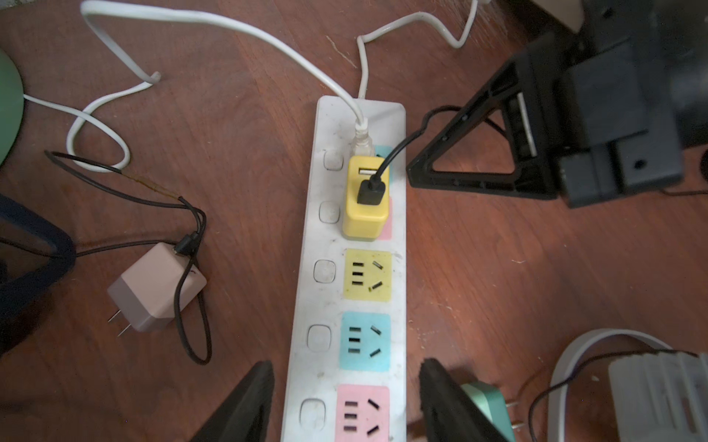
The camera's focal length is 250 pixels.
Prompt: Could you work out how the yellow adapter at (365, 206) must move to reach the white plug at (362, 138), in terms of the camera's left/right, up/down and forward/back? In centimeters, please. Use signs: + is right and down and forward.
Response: [-0.2, -4.6, 1.7]

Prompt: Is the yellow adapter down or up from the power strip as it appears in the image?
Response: up

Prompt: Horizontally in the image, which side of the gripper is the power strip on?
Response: left

